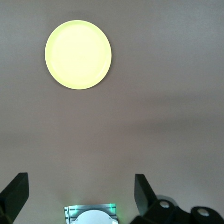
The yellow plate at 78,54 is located 16.4 inches from the end effector's fingertips.
